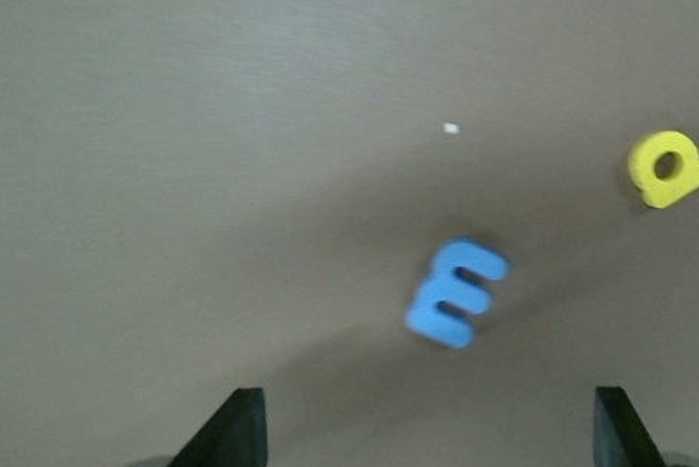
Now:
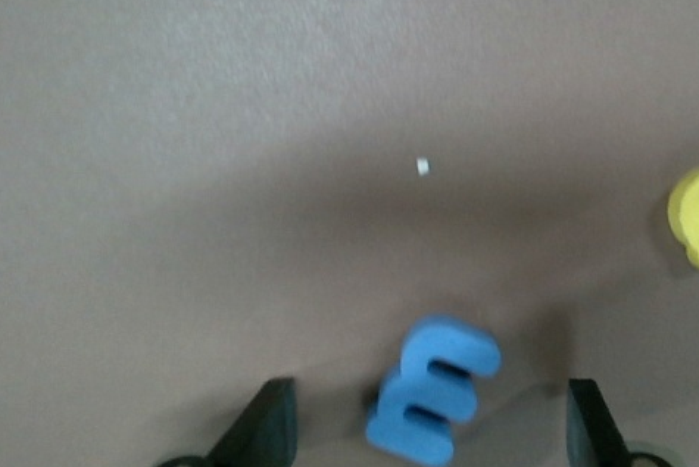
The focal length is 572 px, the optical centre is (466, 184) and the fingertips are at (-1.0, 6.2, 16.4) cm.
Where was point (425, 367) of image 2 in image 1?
[451, 272]
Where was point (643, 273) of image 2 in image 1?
[611, 209]
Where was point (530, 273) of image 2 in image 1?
[528, 207]
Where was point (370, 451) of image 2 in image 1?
[407, 335]
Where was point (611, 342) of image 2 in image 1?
[587, 259]
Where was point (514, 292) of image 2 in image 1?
[516, 220]
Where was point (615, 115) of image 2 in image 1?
[590, 93]
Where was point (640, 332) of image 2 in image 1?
[609, 252]
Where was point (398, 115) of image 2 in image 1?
[432, 92]
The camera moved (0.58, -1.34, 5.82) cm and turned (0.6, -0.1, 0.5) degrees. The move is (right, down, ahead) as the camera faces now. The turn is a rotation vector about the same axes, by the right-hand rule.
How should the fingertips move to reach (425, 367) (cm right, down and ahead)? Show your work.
Same point in image 1: (451, 272)
Lens distortion: small
Without the rotation = (451, 272) rotated by (-0.6, 0.1, -0.5) degrees = (453, 278)
Shift in y = 278 - 367 = -89 px
Pixels from centre = 278 - 184 = 94 px
Depth = (focal length · move down - pixels from centre · move ahead) / shift = (572 · (-1.34) - 94 · 5.82) / (-89) = (-766.48 - 547.08) / (-89) = -1313.56 / (-89) = 14.8 cm
Right of the camera = (x - centre x) · depth / focal length = (425 - 466) · 14.8 / 572 = -1.1 cm
Down from the camera = (y - centre y) · depth / focal length = (367 - 184) · 14.8 / 572 = 4.7 cm
From the fingertips = (right, down, depth) - fingertips = (-1.1, 4.7, 14.8) - (-1.0, 6.2, 16.4) = (-0.1, -1.5, -1.6) cm
Between the fingers? maybe
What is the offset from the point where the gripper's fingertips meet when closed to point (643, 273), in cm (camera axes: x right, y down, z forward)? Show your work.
Same point in image 1: (611, 209)
Lens distortion: small
Without the rotation = (611, 209) rotated by (-0.6, 0.1, -0.5) degrees = (612, 214)
Shift in y = 214 - 273 = -59 px
Pixels from centre = 214 - 184 = 30 px
Depth = (focal length · move down - pixels from centre · move ahead) / shift = (572 · (-1.34) - 30 · 5.82) / (-59) = (-766.48 - 174.6) / (-59) = -941.08 / (-59) = 16.0 cm
Right of the camera = (x - centre x) · depth / focal length = (643 - 466) · 16.0 / 572 = 5.0 cm
Down from the camera = (y - centre y) · depth / focal length = (273 - 184) · 16.0 / 572 = 2.5 cm
From the fingertips = (right, down, depth) - fingertips = (5.0, 2.5, 16.0) - (-1.0, 6.2, 16.4) = (6.0, -3.7, -0.4) cm
Between the fingers? no
